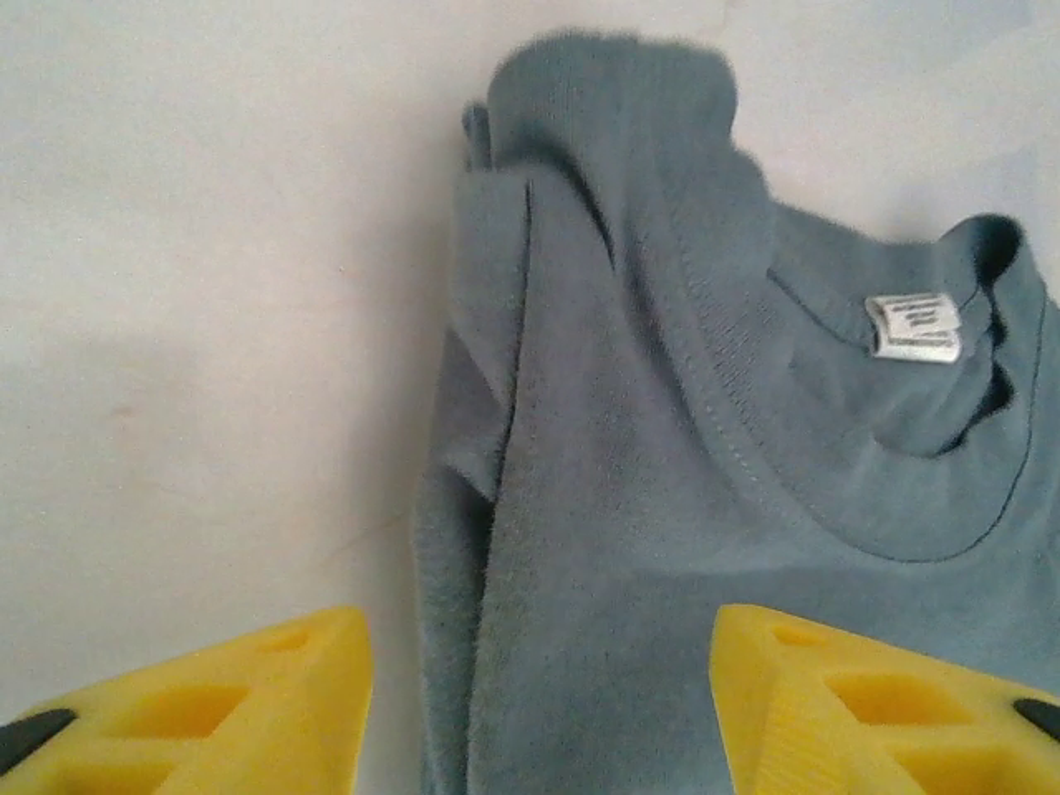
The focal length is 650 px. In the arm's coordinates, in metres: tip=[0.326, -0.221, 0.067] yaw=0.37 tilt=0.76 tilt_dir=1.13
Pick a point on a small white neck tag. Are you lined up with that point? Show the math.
Small white neck tag: at (916, 327)
Going straight down, the gripper lands at: (461, 602)
Gap right in the image ≈ 0.117 m
Gap up in the image ≈ 0.055 m
Image right, in the arm's axes = (cos(yaw), sin(yaw)) = (cos(0.37), sin(0.37)) = (0.932, 0.362)
Image up, in the arm's axes = (-sin(yaw), cos(yaw)) = (-0.362, 0.932)
Move = gap right * image right + gap up * image up = 0.117 * (0.932, 0.362) + 0.055 * (-0.362, 0.932) = (0.089, 0.094) m
Target = tip + move = (0.326, -0.221) + (0.089, 0.094) = (0.415, -0.127) m
Distance to move = sqrt(0.089^2 + 0.094^2) = 0.129 m
Lined up (within 0.02 m)? 0.129 >= 0.02, so no
